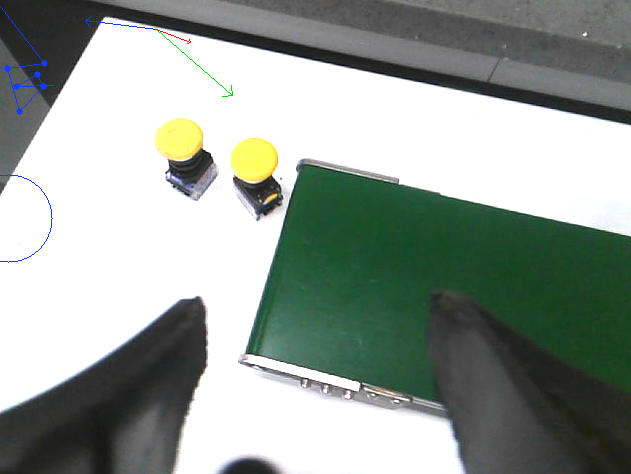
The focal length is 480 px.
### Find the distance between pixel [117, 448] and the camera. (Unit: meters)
The z-distance from the camera to pixel [117, 448] is 0.075m.

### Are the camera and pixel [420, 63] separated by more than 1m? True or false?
False

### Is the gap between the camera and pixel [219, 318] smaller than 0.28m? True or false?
False

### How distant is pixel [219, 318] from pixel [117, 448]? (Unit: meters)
The distance separating pixel [117, 448] and pixel [219, 318] is roughly 0.325m.

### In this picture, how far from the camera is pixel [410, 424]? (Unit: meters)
Pixel [410, 424] has a depth from the camera of 0.370m.

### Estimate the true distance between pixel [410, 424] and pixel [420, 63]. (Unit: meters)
A straight line from pixel [410, 424] to pixel [420, 63] would be 0.335m long.

